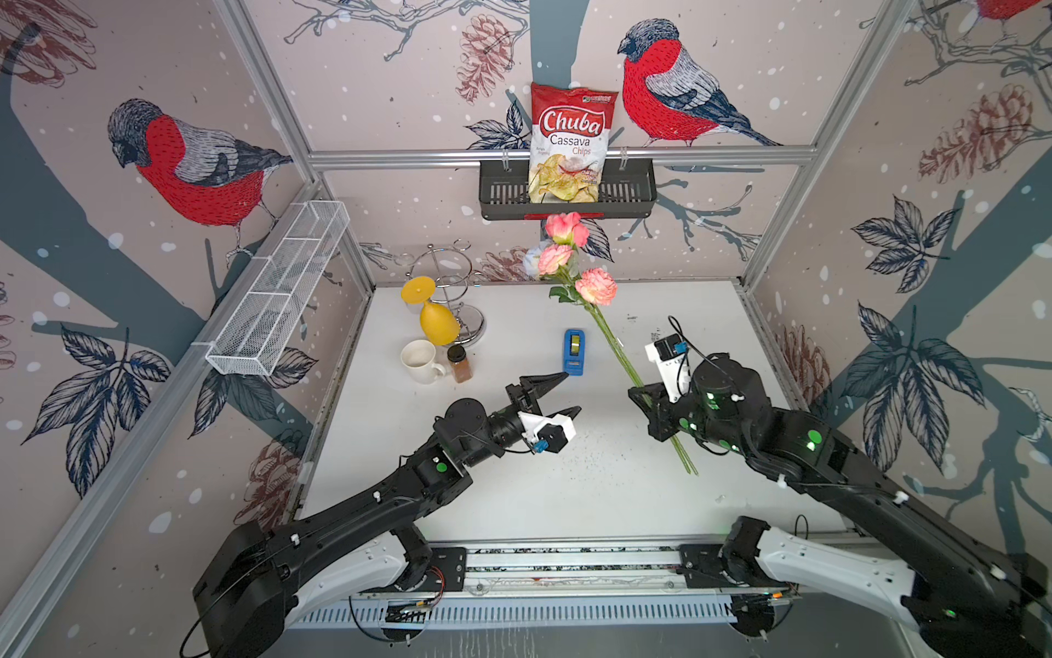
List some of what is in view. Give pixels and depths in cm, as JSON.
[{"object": "yellow plastic wine glass", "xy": [438, 324], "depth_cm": 92.1}, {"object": "chrome wire glass rack", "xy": [449, 264], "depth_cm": 122.5}, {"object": "white ceramic mug", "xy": [418, 356], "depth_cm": 99.1}, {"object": "Chuba cassava chips bag", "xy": [568, 151], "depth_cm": 86.3}]
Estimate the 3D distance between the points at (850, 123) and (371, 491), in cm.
116.3
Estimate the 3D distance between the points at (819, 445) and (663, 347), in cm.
21.0
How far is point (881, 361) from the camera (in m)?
0.782
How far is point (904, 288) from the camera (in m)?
0.724
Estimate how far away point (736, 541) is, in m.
0.661
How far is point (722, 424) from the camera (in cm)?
51.4
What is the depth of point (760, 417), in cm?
47.6
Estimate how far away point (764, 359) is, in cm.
105.9
